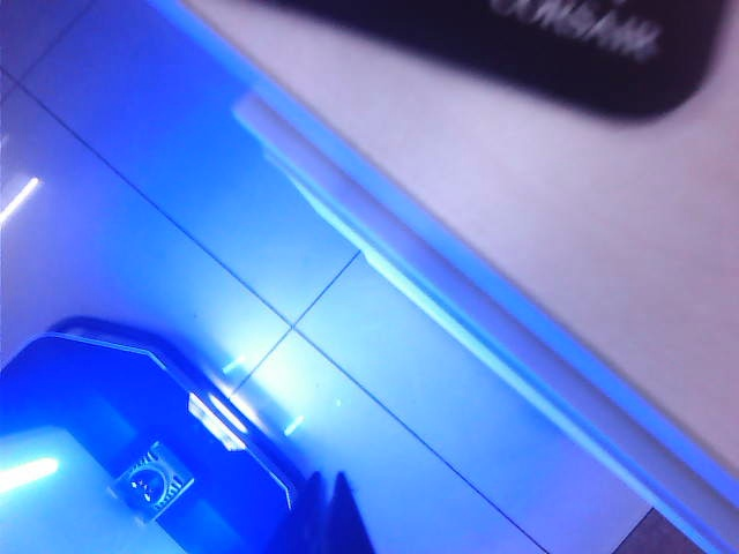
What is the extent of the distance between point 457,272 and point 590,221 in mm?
29

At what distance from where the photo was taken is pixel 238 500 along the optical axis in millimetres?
748

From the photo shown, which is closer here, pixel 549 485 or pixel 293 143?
pixel 293 143

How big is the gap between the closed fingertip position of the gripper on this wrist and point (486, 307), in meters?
0.048

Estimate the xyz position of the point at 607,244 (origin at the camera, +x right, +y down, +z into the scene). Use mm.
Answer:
(43, -6, 98)

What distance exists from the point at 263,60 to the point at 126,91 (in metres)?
0.882

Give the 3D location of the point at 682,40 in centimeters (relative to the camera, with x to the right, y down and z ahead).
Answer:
(5.8, -4.4, 9.9)

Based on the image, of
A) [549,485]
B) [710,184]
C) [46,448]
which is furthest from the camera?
[549,485]

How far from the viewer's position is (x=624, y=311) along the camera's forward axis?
0.097 m

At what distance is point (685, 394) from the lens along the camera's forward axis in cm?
9.5

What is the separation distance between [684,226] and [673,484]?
0.175 feet

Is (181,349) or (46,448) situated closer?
(46,448)

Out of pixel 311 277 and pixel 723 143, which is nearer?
pixel 723 143

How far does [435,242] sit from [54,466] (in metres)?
0.743

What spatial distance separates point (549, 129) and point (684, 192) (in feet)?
0.090

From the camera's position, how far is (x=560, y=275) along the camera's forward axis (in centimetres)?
9.8

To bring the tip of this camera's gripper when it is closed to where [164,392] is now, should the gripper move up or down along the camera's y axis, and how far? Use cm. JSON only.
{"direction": "down", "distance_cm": 13.3}

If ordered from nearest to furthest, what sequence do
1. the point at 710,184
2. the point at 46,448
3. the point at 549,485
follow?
1. the point at 710,184
2. the point at 46,448
3. the point at 549,485

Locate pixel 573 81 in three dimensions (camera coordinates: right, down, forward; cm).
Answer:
(3.7, -3.6, 9.9)

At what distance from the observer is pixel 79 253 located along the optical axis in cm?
84.7

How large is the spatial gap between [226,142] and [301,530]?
2.762 ft

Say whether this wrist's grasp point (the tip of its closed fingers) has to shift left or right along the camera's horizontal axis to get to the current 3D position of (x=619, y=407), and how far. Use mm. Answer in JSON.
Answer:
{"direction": "right", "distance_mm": 58}

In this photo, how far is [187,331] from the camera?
2.717 ft

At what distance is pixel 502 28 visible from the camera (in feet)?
0.326

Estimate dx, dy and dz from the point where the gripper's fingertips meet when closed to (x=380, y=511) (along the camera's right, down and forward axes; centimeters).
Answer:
(1.6, 33.2, 72.5)

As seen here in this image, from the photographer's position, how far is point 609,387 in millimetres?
103

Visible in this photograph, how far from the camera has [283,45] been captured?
0.104 meters
